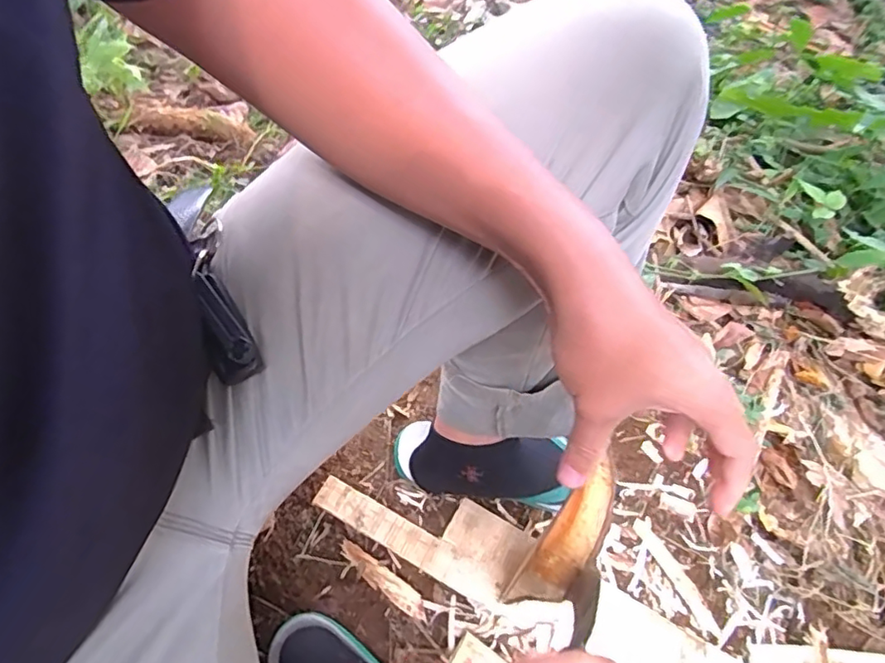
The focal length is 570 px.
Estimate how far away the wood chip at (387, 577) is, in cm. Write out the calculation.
Edges: (340, 546), (425, 614)
Real size ≈ 11.7 cm
Size in the image = √((425 − 340)² + (614 − 546)²) = 109 px
Distance from the camera = focal length × real size ÷ size in the image = 570 × 11.7 ÷ 109 = 61.2 cm
